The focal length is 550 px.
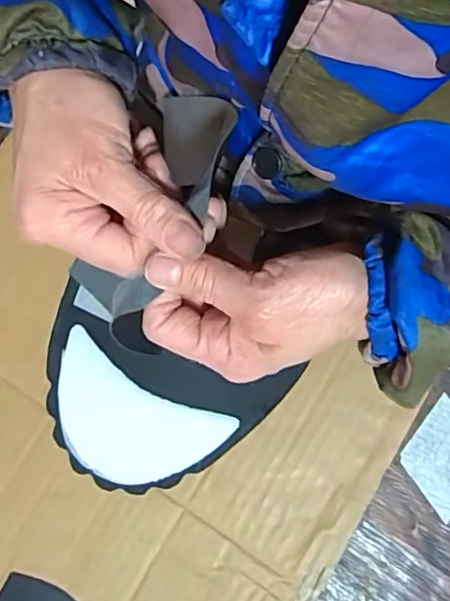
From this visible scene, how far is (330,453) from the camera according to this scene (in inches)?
14.75

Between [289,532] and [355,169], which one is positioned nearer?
[355,169]

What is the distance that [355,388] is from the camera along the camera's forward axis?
0.38 m

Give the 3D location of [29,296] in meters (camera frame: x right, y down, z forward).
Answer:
(-0.138, -0.006, 0.406)

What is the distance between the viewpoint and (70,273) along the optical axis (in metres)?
0.40

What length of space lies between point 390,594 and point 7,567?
24.6 cm

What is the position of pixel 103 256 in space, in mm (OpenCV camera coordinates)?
(-55, -21, 257)

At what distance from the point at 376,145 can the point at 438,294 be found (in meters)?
0.07

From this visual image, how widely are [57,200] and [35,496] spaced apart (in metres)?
0.23

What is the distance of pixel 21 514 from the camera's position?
0.39 metres

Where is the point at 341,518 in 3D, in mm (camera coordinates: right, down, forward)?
(76, 137, 369)

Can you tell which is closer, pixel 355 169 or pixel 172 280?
pixel 355 169

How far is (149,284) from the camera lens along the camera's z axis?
26.9cm

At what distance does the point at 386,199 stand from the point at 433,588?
0.28 meters

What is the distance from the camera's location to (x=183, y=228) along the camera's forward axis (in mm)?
251

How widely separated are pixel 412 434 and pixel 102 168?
10.74 inches

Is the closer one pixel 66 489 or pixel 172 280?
pixel 172 280

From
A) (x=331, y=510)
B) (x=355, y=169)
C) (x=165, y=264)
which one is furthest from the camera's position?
(x=331, y=510)

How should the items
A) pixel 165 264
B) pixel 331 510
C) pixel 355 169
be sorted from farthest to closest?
1. pixel 331 510
2. pixel 165 264
3. pixel 355 169

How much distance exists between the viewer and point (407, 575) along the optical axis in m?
0.37

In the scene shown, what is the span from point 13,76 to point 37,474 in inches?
10.32

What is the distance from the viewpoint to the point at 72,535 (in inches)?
15.19

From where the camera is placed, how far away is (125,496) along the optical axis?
38.6cm
